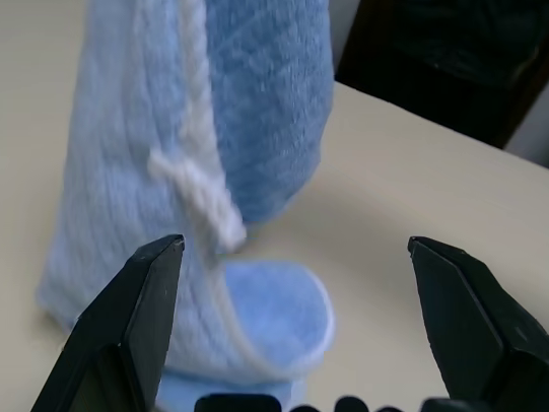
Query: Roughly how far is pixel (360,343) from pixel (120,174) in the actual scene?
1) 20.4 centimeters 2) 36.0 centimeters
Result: 1
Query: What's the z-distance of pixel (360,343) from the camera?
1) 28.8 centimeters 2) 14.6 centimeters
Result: 1
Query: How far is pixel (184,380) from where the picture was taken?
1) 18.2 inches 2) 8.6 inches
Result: 2
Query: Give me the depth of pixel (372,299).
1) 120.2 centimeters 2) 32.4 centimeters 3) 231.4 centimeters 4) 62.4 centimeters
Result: 2
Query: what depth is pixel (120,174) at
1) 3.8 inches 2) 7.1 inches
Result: 2
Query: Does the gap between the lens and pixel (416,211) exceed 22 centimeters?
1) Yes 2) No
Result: 1
